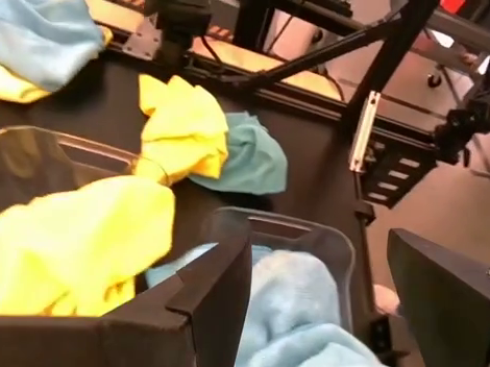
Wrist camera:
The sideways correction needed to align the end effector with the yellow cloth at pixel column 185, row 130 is 0.146 metres left.
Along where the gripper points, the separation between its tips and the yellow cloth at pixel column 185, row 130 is 0.341 metres.
